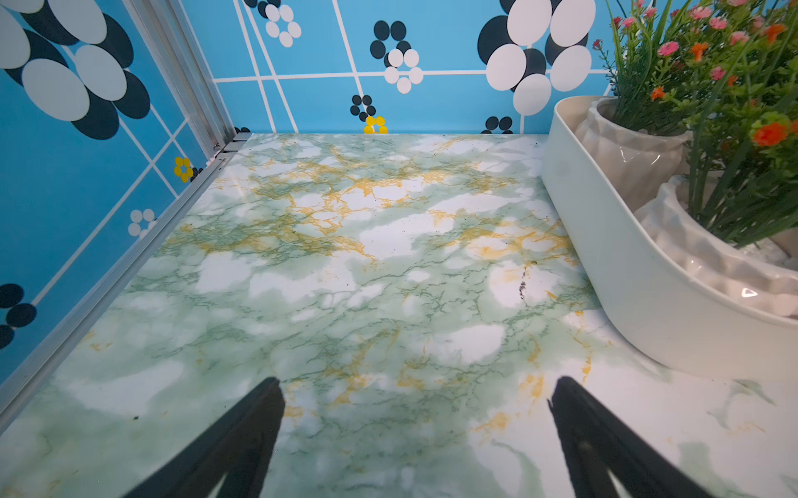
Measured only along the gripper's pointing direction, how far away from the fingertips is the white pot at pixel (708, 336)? 48 millimetres
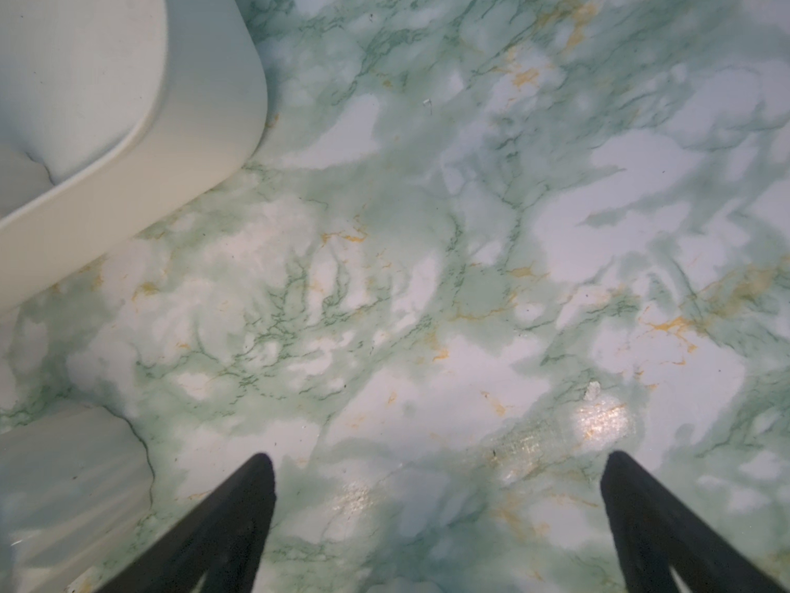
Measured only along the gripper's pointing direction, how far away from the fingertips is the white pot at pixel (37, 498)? 50 millimetres
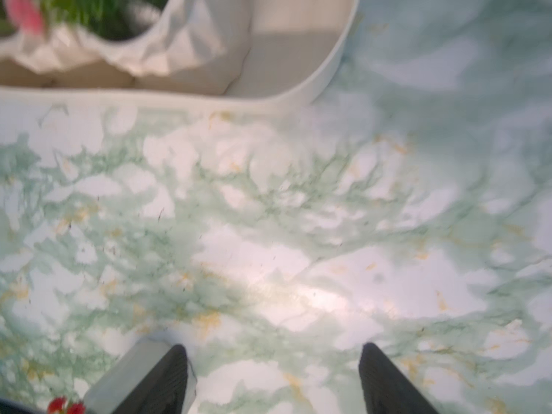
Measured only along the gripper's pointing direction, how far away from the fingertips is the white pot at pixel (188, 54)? 99 millimetres
